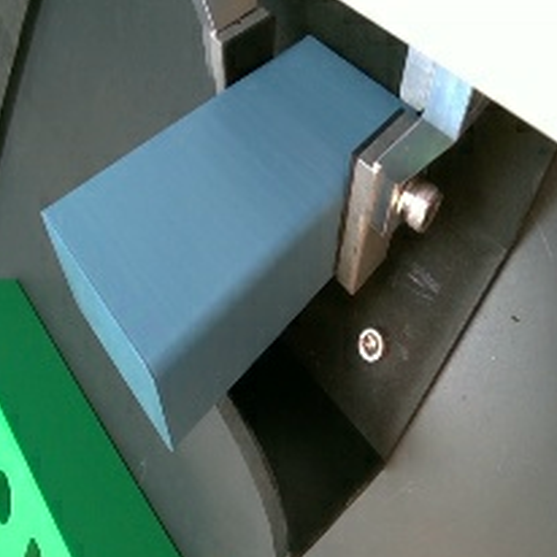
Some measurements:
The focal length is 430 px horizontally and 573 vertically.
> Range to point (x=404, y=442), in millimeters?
About 160 millimeters.
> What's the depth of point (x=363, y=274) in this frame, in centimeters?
Roughly 14.2 centimeters from the viewpoint.
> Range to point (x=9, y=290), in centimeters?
Estimated at 30.1 centimeters.
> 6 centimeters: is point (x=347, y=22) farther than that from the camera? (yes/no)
Yes
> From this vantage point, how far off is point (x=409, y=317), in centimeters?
Around 15.3 centimeters.
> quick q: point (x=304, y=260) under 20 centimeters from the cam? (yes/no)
Yes
